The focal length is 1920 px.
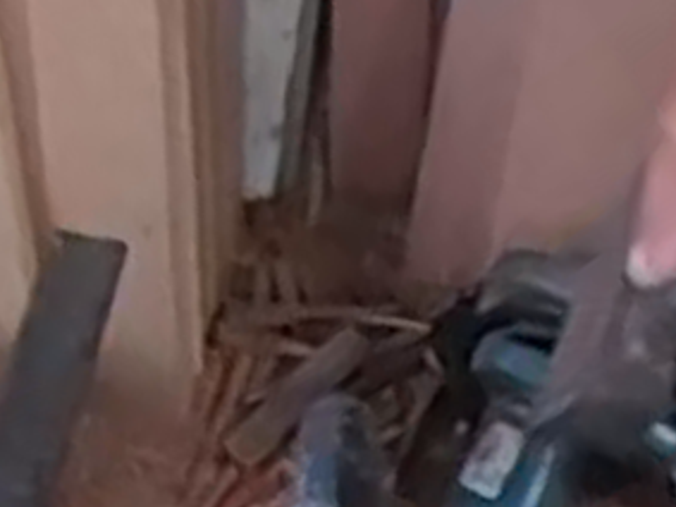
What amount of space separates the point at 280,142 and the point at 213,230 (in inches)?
3.87

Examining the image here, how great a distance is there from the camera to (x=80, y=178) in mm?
1512

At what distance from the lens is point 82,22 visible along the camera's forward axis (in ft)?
4.84

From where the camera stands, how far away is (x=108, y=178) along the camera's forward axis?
1518mm

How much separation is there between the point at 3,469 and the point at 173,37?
950 mm

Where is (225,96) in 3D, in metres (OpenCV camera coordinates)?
(-0.093, -0.130, 1.610)

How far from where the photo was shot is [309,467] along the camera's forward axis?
674 millimetres

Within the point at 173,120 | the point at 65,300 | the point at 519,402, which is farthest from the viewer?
the point at 173,120

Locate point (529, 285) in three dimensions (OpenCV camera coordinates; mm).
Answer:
(133, 22, 1332)

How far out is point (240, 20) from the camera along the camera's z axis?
160.0 centimetres

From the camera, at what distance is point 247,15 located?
1.60 m

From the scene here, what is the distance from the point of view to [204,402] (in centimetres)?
146.4

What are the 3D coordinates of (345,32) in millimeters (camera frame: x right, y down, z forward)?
(6, -193, 1684)

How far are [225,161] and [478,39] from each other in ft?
0.82

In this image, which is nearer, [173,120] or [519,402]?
[519,402]

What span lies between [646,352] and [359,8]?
3.434 ft

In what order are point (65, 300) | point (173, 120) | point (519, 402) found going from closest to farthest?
point (65, 300) → point (519, 402) → point (173, 120)

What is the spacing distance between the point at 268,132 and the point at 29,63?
26.4 cm

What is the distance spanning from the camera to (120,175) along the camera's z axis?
1.52 metres

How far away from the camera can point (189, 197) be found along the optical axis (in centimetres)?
158.5

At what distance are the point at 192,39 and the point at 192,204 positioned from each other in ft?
0.44

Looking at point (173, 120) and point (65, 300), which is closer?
point (65, 300)
